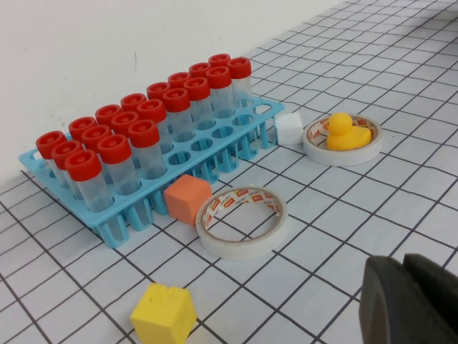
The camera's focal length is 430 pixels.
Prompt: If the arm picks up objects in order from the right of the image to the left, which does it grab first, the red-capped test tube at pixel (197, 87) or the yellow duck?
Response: the yellow duck

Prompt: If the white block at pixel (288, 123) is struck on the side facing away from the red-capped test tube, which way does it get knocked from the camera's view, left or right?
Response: left

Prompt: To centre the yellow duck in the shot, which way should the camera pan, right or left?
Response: right

